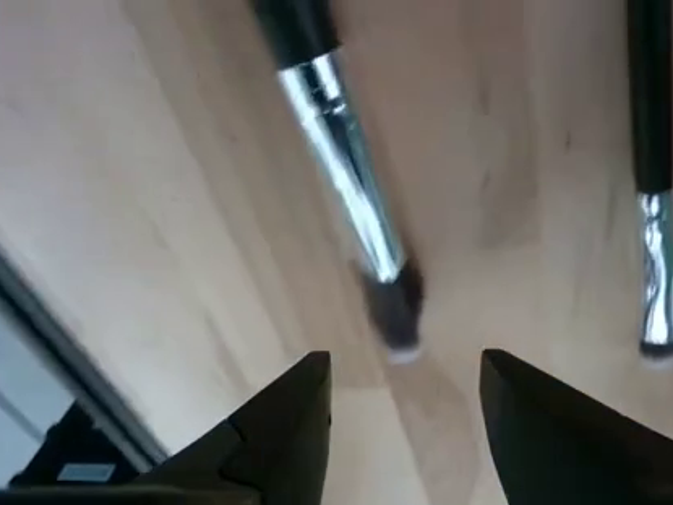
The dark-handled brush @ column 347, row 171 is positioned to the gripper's left.
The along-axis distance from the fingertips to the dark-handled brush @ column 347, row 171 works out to 1.2 cm.
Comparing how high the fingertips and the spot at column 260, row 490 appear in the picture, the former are higher.
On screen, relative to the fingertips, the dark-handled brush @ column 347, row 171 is higher.
